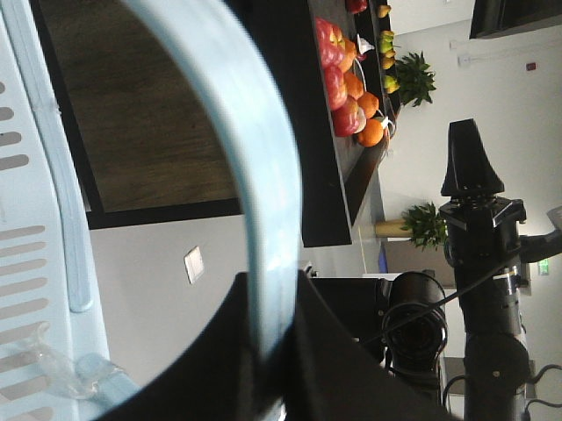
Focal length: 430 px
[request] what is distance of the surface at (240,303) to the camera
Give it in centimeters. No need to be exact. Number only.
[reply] 10
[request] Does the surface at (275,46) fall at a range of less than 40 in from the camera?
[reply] Yes
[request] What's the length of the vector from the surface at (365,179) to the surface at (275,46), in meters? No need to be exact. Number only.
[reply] 0.55
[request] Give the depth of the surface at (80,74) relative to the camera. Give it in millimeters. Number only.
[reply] 1001
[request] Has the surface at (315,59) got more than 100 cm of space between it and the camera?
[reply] No
